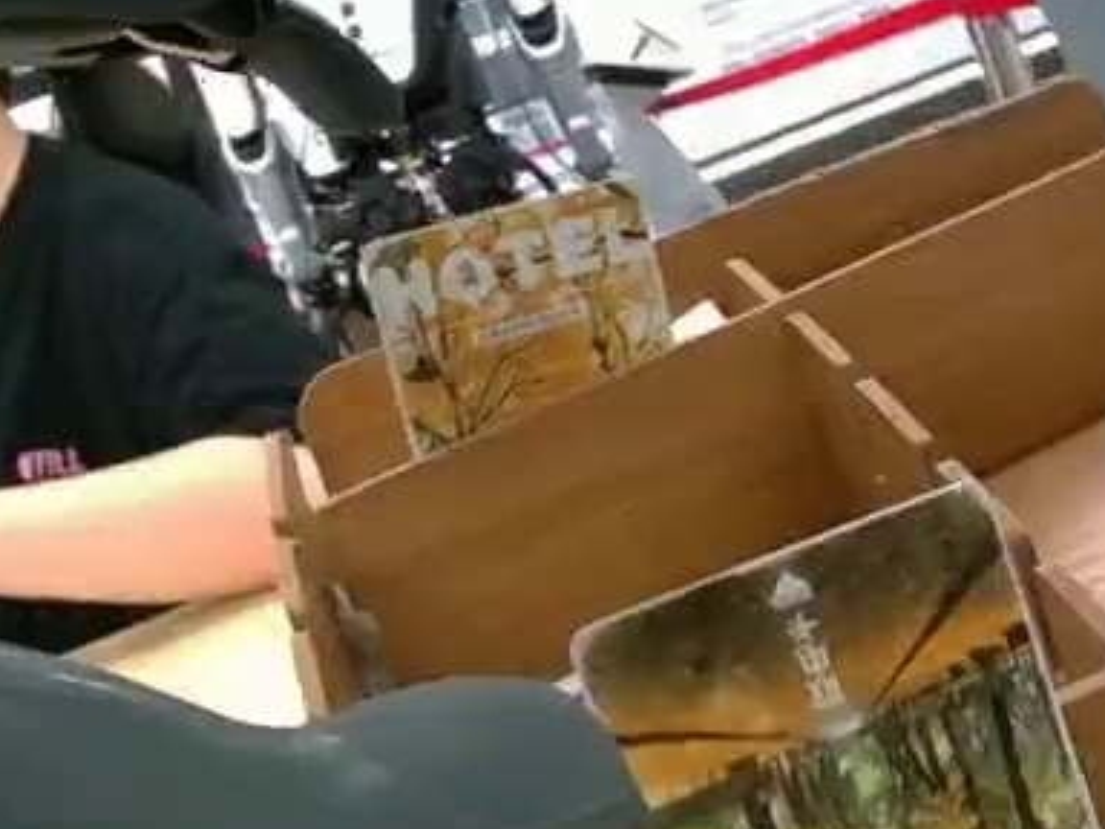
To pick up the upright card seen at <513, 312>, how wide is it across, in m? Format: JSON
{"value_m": 0.037}
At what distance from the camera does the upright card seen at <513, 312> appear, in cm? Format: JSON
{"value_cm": 23.4}
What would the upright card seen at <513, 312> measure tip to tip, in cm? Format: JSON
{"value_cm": 5.4}
